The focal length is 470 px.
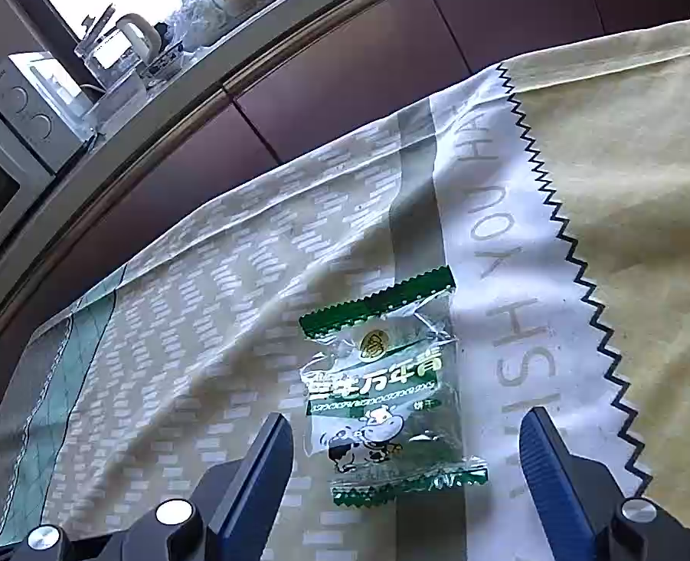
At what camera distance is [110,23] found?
0.87m

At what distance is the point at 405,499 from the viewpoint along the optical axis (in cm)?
13.3

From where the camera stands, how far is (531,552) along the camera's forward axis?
0.10 metres

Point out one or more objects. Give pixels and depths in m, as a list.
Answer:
- cartoon cow (377, 431): 0.132 m

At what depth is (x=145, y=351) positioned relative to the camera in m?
0.29

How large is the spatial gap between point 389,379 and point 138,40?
3.533 feet

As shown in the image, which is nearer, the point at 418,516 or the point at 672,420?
the point at 672,420

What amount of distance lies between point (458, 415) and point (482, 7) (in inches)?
29.08

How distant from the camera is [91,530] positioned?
0.676 feet

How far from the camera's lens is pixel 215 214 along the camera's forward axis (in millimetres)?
343

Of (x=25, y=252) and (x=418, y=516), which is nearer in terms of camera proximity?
(x=418, y=516)

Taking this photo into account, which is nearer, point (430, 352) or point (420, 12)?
point (430, 352)

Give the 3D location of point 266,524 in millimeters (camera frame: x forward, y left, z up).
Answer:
(97, 19, -55)

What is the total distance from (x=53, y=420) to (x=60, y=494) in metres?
0.09

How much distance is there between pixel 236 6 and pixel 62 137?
0.50 meters

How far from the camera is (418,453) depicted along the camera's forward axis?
12.8cm

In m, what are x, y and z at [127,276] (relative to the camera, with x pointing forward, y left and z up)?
(0.384, 0.192, 0.006)

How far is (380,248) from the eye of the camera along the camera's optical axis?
0.692 feet
